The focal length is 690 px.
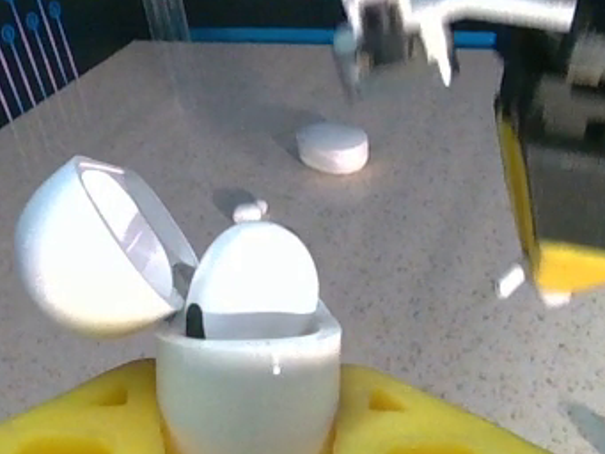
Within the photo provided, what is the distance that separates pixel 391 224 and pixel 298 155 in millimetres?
109

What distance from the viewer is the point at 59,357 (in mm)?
408

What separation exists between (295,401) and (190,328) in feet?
0.04

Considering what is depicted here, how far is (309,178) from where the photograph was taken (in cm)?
53.6

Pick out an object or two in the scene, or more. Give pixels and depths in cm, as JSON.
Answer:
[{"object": "white charging case", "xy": [242, 414], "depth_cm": 7.1}]

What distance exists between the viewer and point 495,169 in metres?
0.51

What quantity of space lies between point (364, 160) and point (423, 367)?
206 millimetres

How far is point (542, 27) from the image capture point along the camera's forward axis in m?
0.22

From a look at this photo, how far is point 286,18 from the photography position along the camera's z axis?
838 mm

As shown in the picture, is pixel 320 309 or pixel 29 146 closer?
pixel 320 309

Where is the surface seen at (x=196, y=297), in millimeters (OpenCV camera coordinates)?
(-12, 8, 77)

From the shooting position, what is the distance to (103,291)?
0.230 feet

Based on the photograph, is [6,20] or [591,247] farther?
[6,20]

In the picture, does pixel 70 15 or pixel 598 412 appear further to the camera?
pixel 70 15

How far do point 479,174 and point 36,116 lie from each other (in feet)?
1.51

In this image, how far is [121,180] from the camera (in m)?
0.08

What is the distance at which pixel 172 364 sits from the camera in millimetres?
73

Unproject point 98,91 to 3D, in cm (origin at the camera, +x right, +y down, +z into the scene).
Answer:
(-22.6, -15.0, 73.9)
